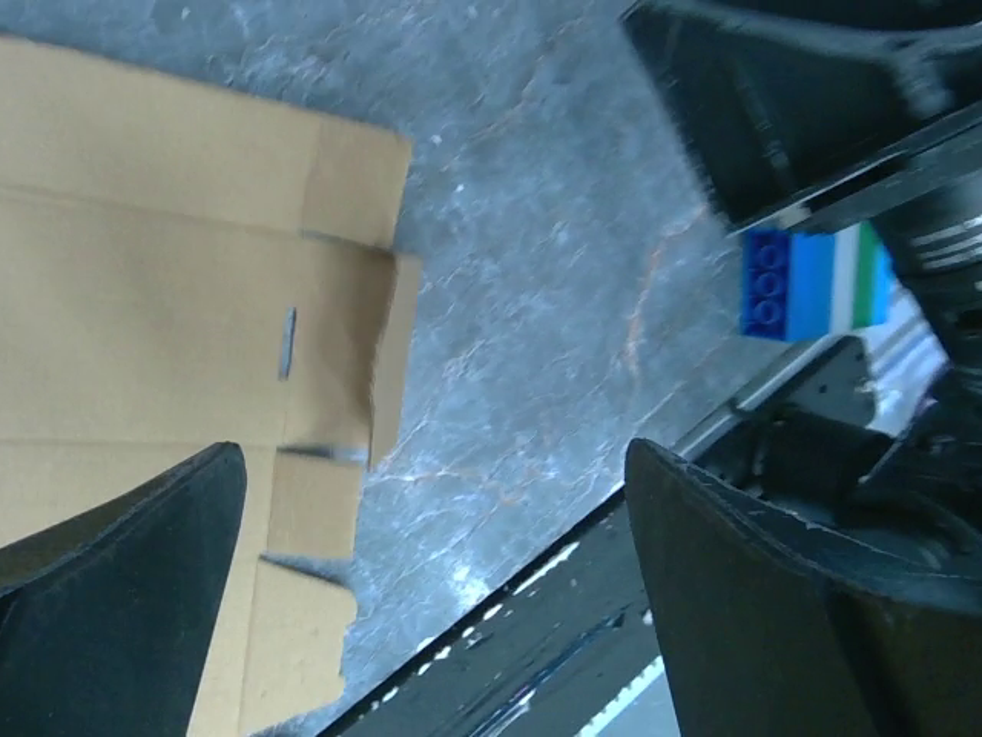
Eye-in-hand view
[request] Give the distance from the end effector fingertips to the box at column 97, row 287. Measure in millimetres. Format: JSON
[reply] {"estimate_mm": 165}
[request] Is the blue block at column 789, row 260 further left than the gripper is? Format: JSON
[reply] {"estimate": false}
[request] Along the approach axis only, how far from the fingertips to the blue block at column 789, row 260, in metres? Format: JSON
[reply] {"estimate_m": 0.202}
